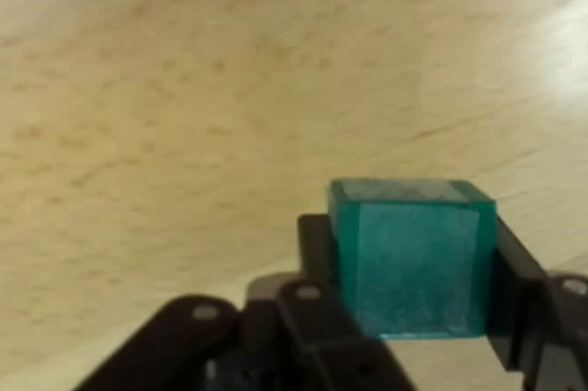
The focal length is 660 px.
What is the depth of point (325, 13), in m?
0.184
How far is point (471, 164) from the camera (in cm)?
20.9
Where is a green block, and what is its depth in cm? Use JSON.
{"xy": [415, 271], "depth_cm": 14.1}
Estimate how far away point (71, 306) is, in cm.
19.6
